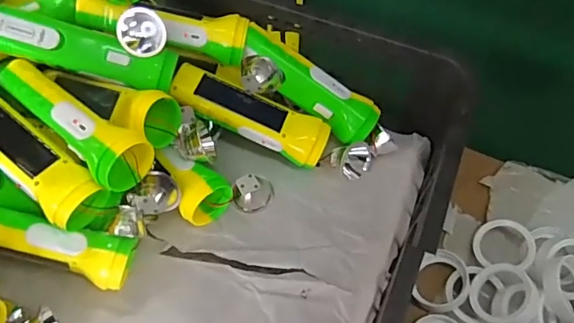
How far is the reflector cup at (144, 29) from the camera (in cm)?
46.1
